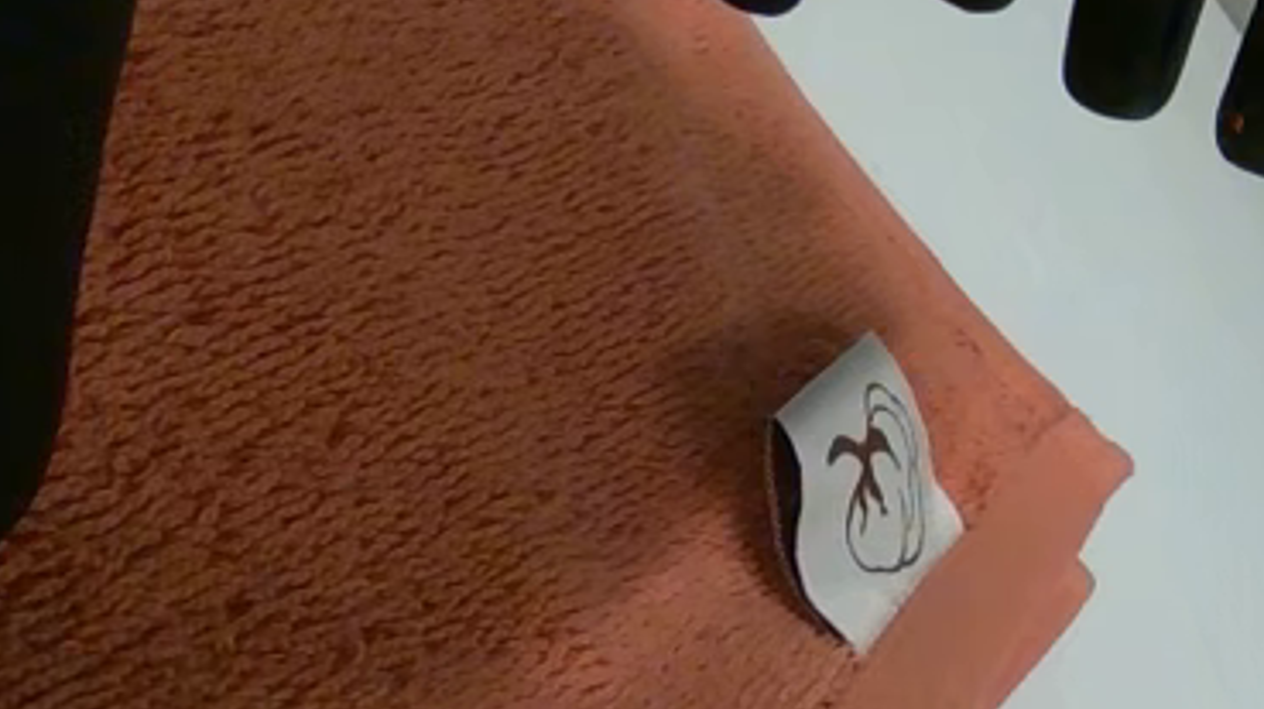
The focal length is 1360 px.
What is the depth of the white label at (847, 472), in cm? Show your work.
Physical span ≈ 3.4 cm
Edges: (812, 380), (900, 607)
Span in pixels = √((900 − 812)² + (607 − 380)²) = 243 px
Depth = focal length × physical span / span in pixels = 1360 × 3.4 / 243 = 19.0 cm
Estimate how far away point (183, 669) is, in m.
0.11
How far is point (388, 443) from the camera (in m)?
0.14
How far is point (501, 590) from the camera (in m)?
0.14
